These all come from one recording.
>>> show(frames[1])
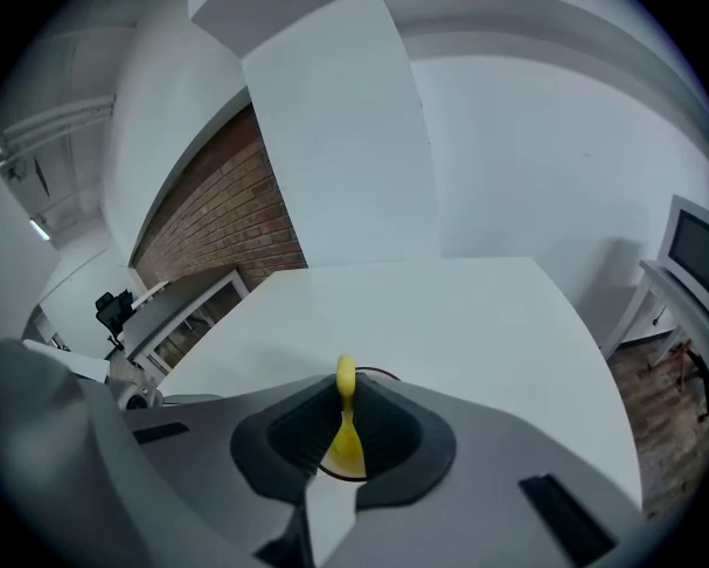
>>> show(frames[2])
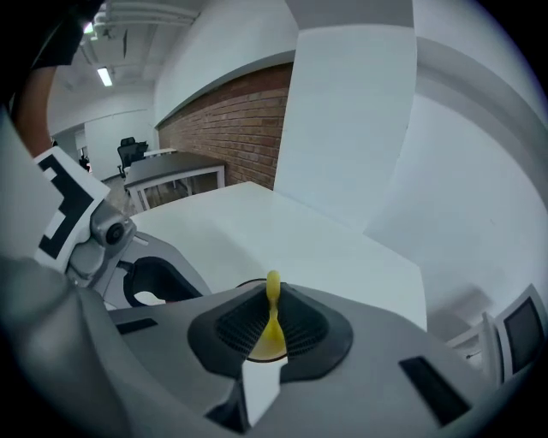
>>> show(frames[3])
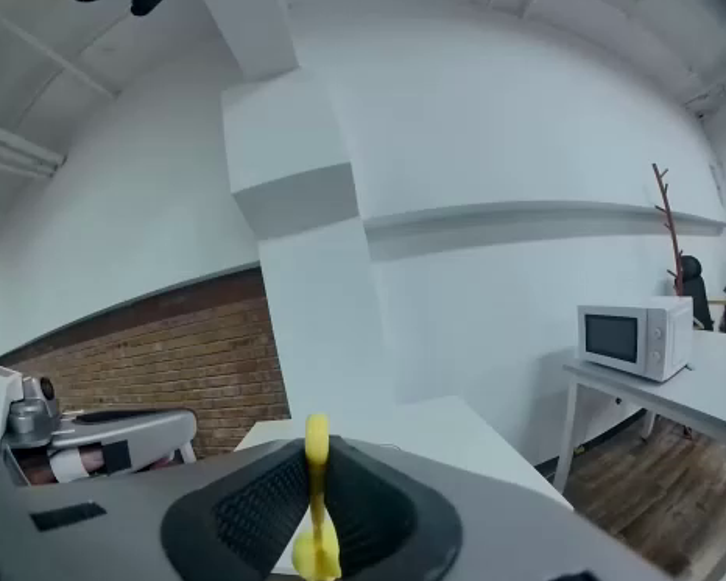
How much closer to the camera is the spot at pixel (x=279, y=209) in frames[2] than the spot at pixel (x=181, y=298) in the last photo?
52.3cm
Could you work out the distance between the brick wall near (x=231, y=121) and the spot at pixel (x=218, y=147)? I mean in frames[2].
Approx. 29.9cm
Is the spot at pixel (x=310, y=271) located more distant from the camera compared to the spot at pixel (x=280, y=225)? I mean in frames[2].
No
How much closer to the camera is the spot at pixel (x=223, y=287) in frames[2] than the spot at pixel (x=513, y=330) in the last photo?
77.1cm
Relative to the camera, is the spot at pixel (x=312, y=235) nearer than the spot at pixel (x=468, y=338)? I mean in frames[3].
Yes
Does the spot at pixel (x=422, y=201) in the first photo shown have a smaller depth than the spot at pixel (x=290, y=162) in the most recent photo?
Yes
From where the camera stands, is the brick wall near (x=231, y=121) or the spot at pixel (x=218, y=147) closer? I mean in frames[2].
The brick wall near (x=231, y=121)
